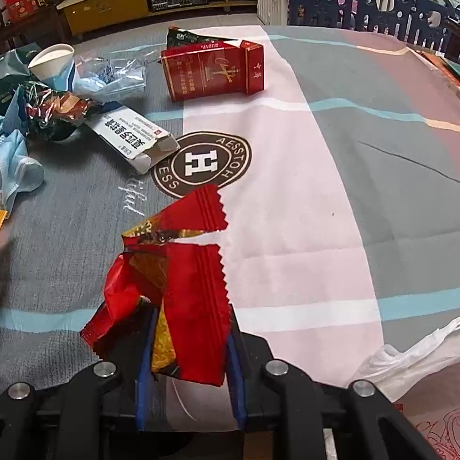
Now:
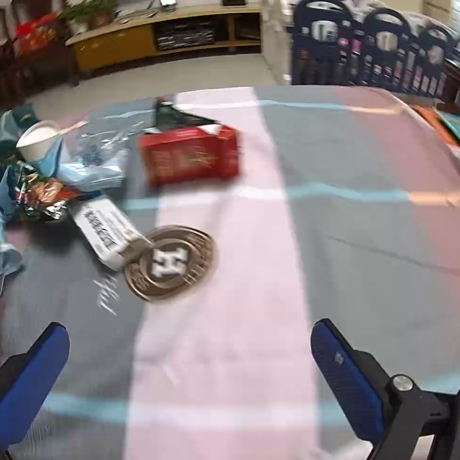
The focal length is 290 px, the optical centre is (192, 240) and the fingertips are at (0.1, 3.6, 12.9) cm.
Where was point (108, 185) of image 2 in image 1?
[130, 94]
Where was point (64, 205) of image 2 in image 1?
[83, 114]
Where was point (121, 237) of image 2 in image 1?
[149, 137]
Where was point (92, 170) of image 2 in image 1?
[112, 81]
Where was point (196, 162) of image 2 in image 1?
[219, 74]
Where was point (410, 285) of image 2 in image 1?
[440, 192]
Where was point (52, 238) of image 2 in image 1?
[66, 157]
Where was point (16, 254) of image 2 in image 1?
[32, 167]
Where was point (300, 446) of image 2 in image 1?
[369, 342]
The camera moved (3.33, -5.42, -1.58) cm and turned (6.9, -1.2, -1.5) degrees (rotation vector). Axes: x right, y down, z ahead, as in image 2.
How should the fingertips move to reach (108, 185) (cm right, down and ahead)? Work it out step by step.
Same point in image 1: (130, 94)
Lens distortion: too large to triangulate
Estimated depth ≈ 27.5 cm
Right of the camera ≈ -8.3 cm
Down from the camera ≈ -5.5 cm
Offset = (right, down, depth) − fingertips = (-8.3, -5.5, 27.5) − (0.1, 3.6, 12.9) = (-8.4, -9.1, 14.6) cm
Would closing now pinch that exact spot? no
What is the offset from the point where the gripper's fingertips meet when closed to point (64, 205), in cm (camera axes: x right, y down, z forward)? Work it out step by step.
Same point in image 1: (83, 114)
Lens distortion: too large to triangulate
Estimated depth ≈ 25.9 cm
Right of the camera ≈ -12.4 cm
Down from the camera ≈ -3.4 cm
Offset = (right, down, depth) − fingertips = (-12.4, -3.4, 25.9) − (0.1, 3.6, 12.9) = (-12.5, -7.0, 13.0) cm
Would closing now pinch that exact spot? no
